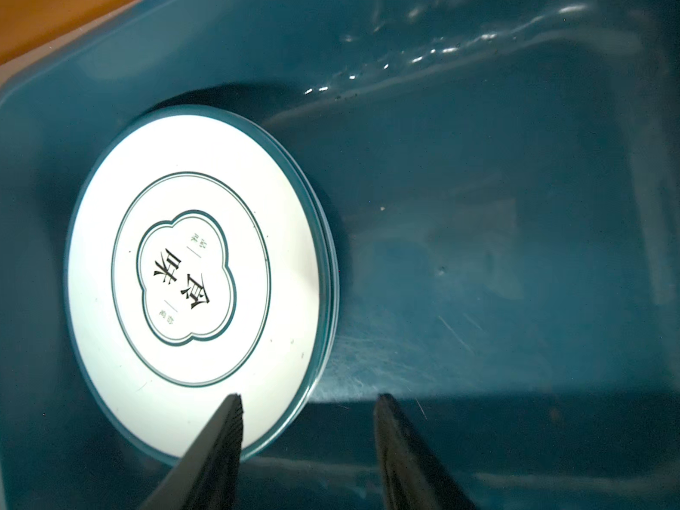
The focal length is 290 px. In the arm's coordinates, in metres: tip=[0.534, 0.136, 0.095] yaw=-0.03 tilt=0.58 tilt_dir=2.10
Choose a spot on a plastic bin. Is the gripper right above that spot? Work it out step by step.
Plastic bin: at (503, 134)
Going straight down, the gripper lands at: (348, 341)
Gap right in the image: about 0.077 m
Gap up in the image: about 0.100 m
Image right, in the arm's axes = (cos(yaw), sin(yaw)) = (cos(-0.03), sin(-0.03)) = (1.000, -0.030)
Image up, in the arm's axes = (-sin(yaw), cos(yaw)) = (0.030, 1.000)
Move = gap right * image right + gap up * image up = 0.077 * (1.000, -0.030) + 0.100 * (0.030, 1.000) = (0.080, 0.098) m
New position = tip + move = (0.534, 0.136) + (0.080, 0.098) = (0.614, 0.234) m
Length of the move = sqrt(0.080^2 + 0.098^2) = 0.127 m
Lined up (within 0.02 m)? 0.127 >= 0.02, so no
